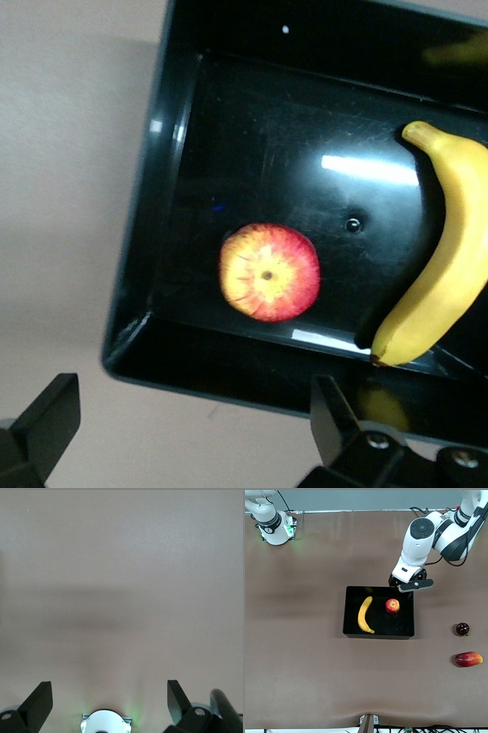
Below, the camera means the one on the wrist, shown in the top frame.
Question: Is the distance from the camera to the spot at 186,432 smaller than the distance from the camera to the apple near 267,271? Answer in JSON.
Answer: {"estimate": false}

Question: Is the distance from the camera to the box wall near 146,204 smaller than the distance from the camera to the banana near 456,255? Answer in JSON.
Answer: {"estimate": true}

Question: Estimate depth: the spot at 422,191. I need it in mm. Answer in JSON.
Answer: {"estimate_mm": 327}

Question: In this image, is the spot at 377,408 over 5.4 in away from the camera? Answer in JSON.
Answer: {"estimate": true}

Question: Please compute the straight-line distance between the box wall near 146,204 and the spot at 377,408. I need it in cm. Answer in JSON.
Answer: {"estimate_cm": 20.3}

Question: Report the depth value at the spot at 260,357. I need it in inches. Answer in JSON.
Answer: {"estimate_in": 11.8}

